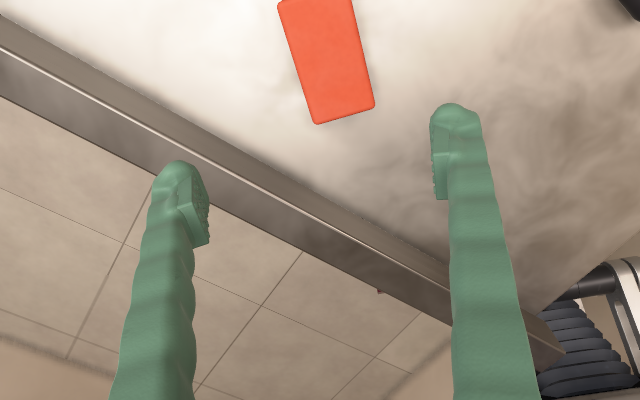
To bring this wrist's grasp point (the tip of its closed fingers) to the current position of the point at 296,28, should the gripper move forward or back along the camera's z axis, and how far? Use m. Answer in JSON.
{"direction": "forward", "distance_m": 0.103}

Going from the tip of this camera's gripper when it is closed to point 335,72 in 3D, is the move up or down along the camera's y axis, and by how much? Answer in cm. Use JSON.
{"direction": "up", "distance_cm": 7.4}

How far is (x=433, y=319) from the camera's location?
5.267 ft

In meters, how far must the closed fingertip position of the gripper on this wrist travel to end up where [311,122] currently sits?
0.160

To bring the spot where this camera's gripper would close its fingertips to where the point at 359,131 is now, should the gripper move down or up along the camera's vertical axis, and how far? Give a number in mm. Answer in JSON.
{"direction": "up", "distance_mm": 39}

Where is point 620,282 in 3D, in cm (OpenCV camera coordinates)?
(43.5, 11.9, 58.1)

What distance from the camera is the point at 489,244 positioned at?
89 millimetres

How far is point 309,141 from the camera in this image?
33.4 cm

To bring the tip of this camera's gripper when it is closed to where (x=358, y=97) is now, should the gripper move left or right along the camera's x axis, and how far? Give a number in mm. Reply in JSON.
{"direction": "right", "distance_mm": 31}

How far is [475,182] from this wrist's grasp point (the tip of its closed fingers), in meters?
0.077

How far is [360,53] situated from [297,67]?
4.6 centimetres

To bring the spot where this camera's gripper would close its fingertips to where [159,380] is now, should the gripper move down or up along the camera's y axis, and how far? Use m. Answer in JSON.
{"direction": "down", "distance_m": 0.051}

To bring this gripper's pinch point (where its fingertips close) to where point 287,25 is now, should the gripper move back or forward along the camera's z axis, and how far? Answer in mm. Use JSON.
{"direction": "forward", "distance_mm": 102}

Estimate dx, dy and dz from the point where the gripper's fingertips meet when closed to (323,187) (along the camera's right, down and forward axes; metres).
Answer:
(0.006, 0.007, 0.183)

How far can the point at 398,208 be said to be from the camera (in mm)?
367

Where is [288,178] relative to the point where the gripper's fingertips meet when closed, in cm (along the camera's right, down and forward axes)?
(-2.5, -0.1, 17.2)

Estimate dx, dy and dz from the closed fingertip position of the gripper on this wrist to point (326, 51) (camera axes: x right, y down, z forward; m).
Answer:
(0.007, -0.087, 0.110)

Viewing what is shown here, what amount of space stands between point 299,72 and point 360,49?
1.82 inches

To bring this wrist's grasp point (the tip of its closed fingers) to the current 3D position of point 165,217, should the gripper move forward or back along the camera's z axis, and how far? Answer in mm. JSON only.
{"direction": "back", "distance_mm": 37}

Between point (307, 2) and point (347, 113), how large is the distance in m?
0.081
